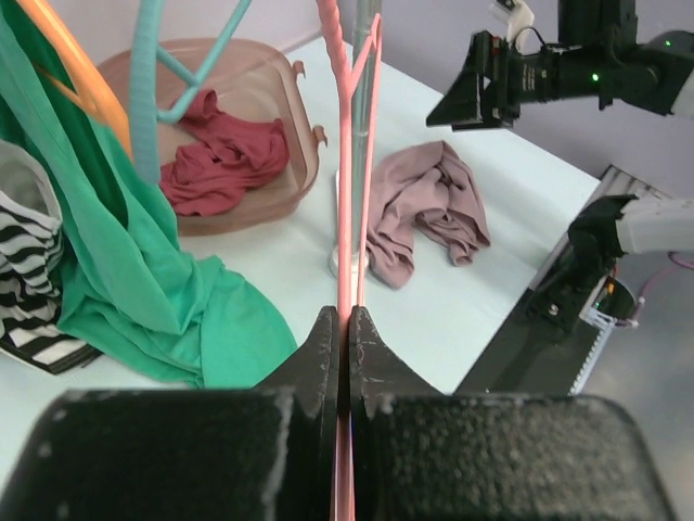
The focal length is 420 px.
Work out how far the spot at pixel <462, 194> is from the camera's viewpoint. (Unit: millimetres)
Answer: 649 millimetres
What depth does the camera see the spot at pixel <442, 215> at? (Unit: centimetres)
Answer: 64.3 centimetres
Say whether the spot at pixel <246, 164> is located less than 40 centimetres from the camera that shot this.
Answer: nope
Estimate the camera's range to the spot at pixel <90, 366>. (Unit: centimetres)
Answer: 52.5 centimetres
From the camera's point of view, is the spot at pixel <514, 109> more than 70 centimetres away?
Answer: nope
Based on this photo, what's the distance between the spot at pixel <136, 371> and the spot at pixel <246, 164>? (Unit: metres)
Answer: 0.350 metres
